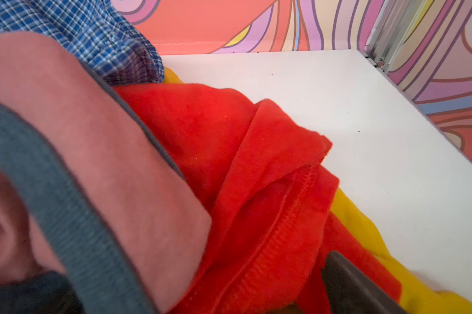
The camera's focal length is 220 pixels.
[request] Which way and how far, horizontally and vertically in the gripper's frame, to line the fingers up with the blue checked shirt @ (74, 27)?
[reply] 9.3 cm to the left / 8.3 cm up
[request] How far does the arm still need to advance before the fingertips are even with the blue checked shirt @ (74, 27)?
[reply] ~10.5 cm
